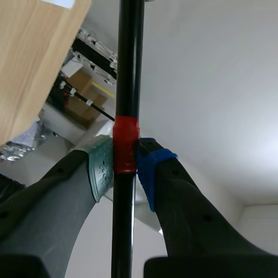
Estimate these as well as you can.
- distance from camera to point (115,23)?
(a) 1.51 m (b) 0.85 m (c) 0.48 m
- a
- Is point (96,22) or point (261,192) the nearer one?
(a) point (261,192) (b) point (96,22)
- b
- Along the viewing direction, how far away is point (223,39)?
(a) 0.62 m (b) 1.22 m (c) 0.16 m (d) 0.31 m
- b
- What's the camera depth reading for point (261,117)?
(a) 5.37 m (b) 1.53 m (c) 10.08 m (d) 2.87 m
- b
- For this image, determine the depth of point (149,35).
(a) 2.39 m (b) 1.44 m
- b
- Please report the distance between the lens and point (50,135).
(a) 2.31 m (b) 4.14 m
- a
